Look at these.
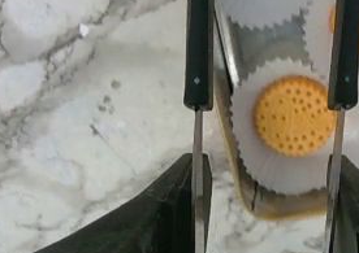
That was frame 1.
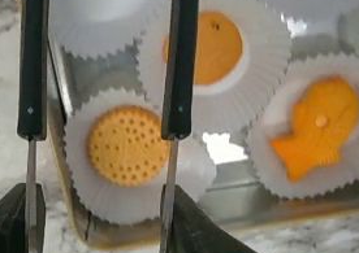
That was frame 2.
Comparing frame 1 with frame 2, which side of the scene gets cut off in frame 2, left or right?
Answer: left
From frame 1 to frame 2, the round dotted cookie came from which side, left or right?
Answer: right
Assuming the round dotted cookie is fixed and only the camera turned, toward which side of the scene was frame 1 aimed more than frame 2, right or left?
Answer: left
